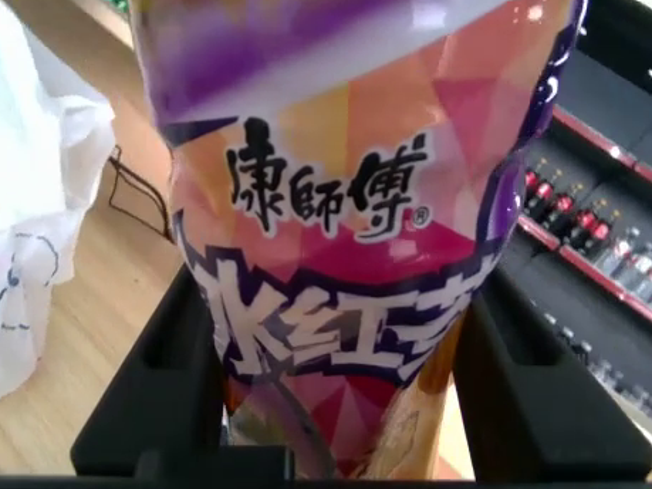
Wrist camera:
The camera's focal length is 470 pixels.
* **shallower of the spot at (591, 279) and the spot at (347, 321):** the spot at (347, 321)
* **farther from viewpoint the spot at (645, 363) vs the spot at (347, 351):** the spot at (645, 363)
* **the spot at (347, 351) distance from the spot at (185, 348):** 3.1 centimeters
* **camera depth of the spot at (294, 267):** 6.6 centimeters
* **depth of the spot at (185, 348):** 8.4 centimeters
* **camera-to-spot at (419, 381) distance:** 8.6 centimeters
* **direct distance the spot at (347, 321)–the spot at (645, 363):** 223.2 centimeters
